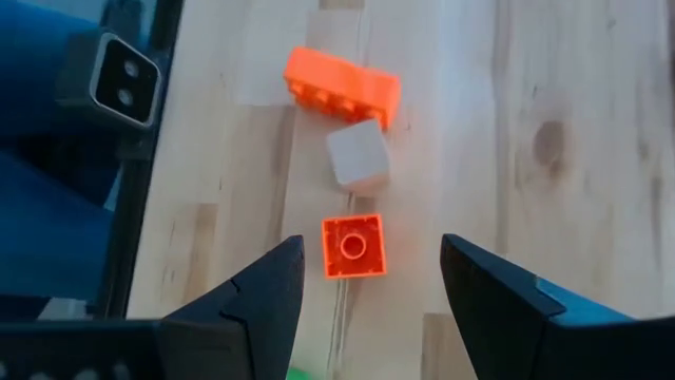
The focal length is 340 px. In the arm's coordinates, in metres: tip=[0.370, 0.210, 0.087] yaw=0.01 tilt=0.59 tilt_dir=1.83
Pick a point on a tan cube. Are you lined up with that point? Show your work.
Tan cube: pixel (357, 158)
Spot straight below the gripper: (386, 254)
Offset right in the image ≈ -0.013 m
Offset up in the image ≈ 0.050 m
Image right, in the arm's axes = (cos(yaw), sin(yaw)) = (cos(0.01), sin(0.01)) = (1.000, 0.010)
Image up, in the arm's axes = (-sin(yaw), cos(yaw)) = (-0.010, 1.000)
Move = offset right × image right + offset up × image up = -0.013 × (1.000, 0.010) + 0.050 × (-0.010, 1.000) = (-0.013, 0.050) m
Goal = tip + move = (0.370, 0.210) + (-0.013, 0.050) = (0.357, 0.260) m
Distance to move = √((-0.013)² + 0.050²) = 0.052 m
Lined up (within 0.02 m)? 0.052 ≥ 0.02, so no
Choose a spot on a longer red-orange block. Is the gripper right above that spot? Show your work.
Longer red-orange block: pixel (343, 87)
Spot straight below the gripper: (386, 254)
Offset right in the image ≈ -0.020 m
Offset up in the image ≈ 0.089 m
Image right, in the arm's axes = (cos(yaw), sin(yaw)) = (cos(0.01), sin(0.01)) = (1.000, 0.010)
Image up, in the arm's axes = (-sin(yaw), cos(yaw)) = (-0.010, 1.000)
Move = offset right × image right + offset up × image up = -0.020 × (1.000, 0.010) + 0.089 × (-0.010, 1.000) = (-0.021, 0.089) m
Goal = tip + move = (0.370, 0.210) + (-0.021, 0.089) = (0.349, 0.299) m
Distance to move = √((-0.021)² + 0.089²) = 0.091 m
Lined up (within 0.02 m)? 0.091 ≥ 0.02, so no
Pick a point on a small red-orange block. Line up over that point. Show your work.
Small red-orange block: pixel (352, 246)
Spot straight below the gripper: (386, 254)
Offset right in the image ≈ -0.018 m
Offset up in the image ≈ 0.005 m
Image right, in the arm's axes = (cos(yaw), sin(yaw)) = (cos(0.01), sin(0.01)) = (1.000, 0.010)
Image up, in the arm's axes = (-sin(yaw), cos(yaw)) = (-0.010, 1.000)
Move = offset right × image right + offset up × image up = -0.018 × (1.000, 0.010) + 0.005 × (-0.010, 1.000) = (-0.018, 0.005) m
Goal = tip + move = (0.370, 0.210) + (-0.018, 0.005) = (0.352, 0.215) m
Distance to move = √((-0.018)² + 0.005²) = 0.019 m
Lined up to begin with (within 0.02 m)? 0.019 < 0.02, so yes
